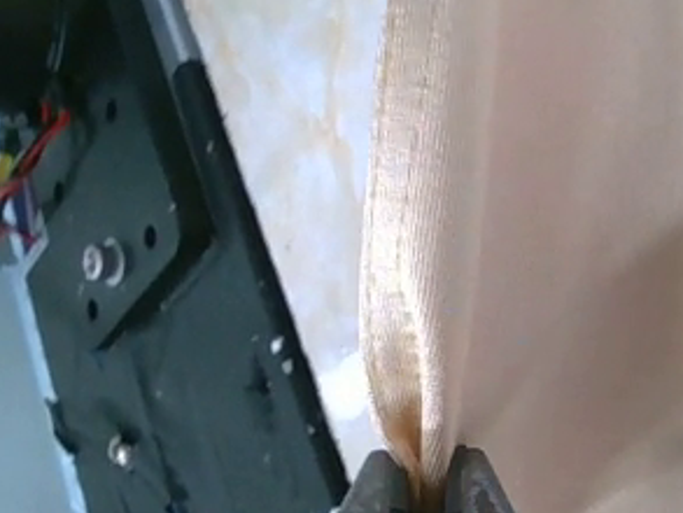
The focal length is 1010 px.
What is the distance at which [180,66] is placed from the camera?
0.916 ft

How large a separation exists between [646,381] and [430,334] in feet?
0.139

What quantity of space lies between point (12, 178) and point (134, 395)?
0.284 feet

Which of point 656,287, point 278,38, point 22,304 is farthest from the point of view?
point 22,304

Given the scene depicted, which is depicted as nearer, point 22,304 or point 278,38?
point 278,38

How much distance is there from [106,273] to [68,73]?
0.198 feet

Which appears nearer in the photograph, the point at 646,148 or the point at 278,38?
the point at 646,148

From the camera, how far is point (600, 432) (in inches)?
6.24

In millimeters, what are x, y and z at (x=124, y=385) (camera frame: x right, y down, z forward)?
(-61, 38, 296)

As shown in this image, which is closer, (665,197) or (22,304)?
(665,197)

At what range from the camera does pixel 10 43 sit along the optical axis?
292 millimetres

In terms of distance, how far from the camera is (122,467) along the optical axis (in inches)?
11.70

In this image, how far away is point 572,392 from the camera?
0.518ft

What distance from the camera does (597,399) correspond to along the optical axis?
15.8 centimetres

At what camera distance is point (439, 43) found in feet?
0.435

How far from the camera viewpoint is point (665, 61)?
157mm

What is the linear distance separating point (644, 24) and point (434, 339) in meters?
0.065

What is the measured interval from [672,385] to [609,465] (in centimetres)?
1.7

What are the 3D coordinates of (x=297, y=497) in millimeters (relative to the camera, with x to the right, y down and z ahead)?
(-10, 58, 240)

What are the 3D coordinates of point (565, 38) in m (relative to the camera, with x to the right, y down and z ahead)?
(0.037, -0.035, 0.163)

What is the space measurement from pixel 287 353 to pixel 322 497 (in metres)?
0.035

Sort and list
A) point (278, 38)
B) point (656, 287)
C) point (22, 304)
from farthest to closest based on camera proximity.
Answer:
point (22, 304)
point (278, 38)
point (656, 287)

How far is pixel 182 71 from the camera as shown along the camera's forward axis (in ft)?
0.914
